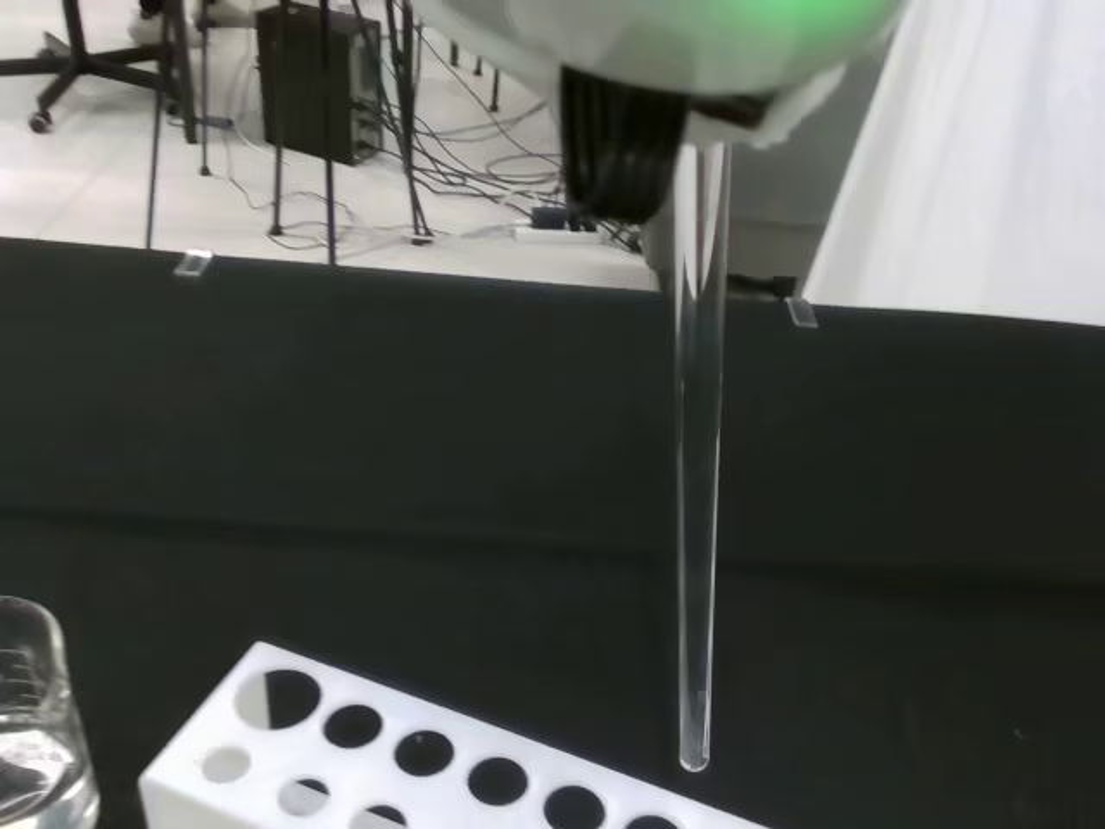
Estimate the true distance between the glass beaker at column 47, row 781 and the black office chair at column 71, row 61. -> 3.146 m.
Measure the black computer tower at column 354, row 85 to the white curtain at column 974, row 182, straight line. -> 1.820 m.
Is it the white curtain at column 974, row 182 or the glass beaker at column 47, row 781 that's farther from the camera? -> The white curtain.
